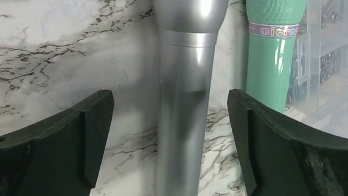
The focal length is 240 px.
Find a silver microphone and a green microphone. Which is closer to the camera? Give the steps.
Silver microphone: pixel (187, 69), depth ≈ 13.7 cm
Green microphone: pixel (276, 26), depth ≈ 17.1 cm
Comparison: 13.7 < 17.1
Closer to the camera: silver microphone
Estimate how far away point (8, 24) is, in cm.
12.0
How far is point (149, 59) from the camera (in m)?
0.164
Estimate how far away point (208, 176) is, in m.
0.220
